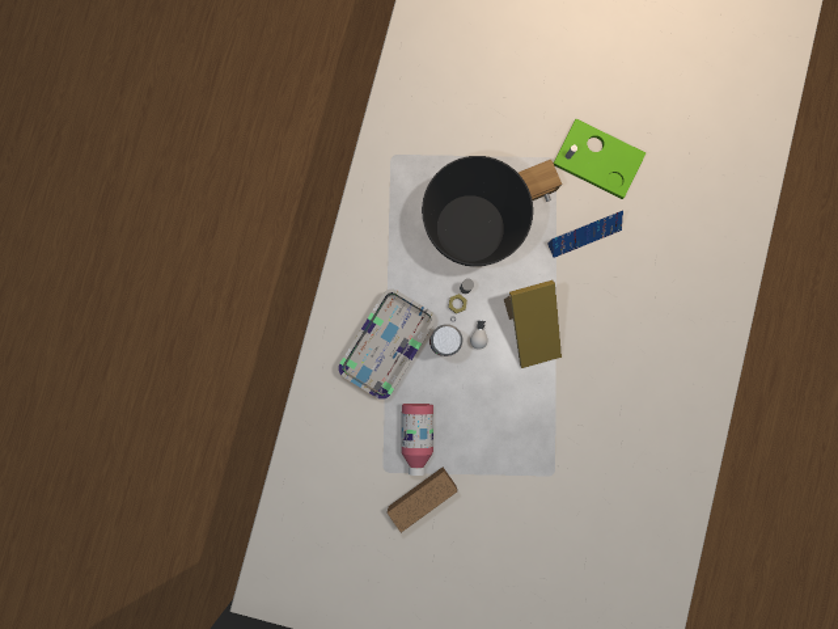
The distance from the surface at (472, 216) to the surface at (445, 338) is 27.5 centimetres.
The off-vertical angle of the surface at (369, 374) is 89 deg.
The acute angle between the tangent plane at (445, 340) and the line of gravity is 90 deg.
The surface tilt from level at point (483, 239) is 0 deg.
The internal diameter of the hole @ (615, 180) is 3.3 centimetres.
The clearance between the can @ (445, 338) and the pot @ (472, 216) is 10.3 centimetres.
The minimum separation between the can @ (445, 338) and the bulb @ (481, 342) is 2.2 centimetres.
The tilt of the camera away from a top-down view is 4 deg.
